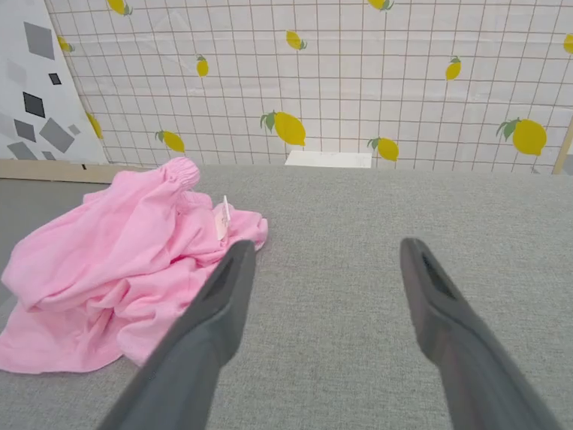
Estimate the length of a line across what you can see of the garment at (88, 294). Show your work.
Actual span: about 18.0 cm
Edge pixels: (10, 371), (193, 191)
Span in pixels = sqrt((193 - 10)^2 + (371 - 191)^2) = 257 px
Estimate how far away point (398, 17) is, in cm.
77.8
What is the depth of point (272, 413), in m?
0.21
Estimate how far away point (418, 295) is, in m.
0.09
